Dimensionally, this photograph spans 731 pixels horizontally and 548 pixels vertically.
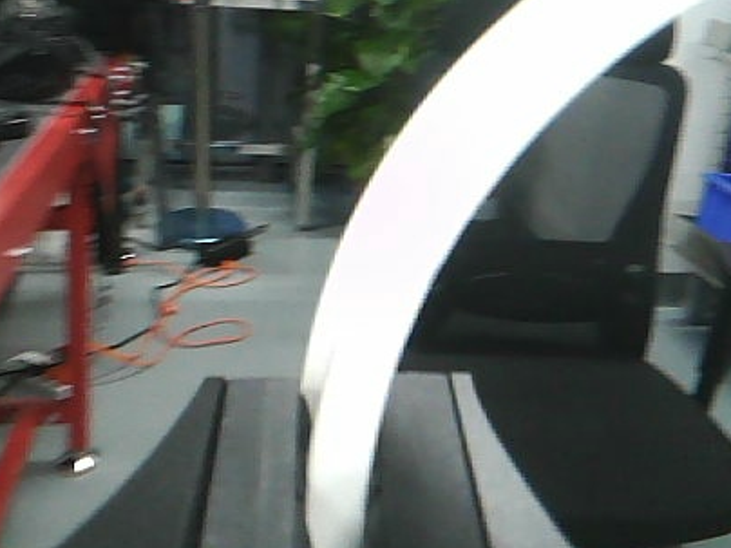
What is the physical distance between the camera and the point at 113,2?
1897 millimetres

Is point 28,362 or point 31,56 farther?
point 28,362

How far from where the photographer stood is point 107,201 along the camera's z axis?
67.64 inches

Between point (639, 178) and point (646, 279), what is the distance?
187 mm

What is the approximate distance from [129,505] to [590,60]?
61 mm

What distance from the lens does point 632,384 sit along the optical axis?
1.580 meters

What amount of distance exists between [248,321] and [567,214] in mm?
1105

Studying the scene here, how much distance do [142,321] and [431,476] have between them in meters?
2.415

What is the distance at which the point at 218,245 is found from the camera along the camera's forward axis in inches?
109.63

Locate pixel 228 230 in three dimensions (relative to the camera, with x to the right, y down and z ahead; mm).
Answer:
(-445, -141, 2896)

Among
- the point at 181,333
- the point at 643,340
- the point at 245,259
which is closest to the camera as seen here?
the point at 643,340

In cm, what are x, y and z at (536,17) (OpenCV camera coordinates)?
(1.8, -2.7, 9.2)

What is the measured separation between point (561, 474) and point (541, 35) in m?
1.309

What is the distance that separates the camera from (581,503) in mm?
1285

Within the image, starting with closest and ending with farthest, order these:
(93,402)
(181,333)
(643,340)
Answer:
(643,340) < (93,402) < (181,333)

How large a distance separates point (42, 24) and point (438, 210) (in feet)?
5.242

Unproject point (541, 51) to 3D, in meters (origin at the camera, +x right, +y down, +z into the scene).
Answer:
(0.018, -0.022, 0.088)

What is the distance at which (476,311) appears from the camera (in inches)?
65.38

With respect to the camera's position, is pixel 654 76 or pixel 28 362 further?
pixel 28 362

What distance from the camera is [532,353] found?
1.655 metres

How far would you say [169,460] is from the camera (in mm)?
92

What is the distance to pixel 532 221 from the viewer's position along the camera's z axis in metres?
1.636

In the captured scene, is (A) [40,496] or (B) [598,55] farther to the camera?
(A) [40,496]
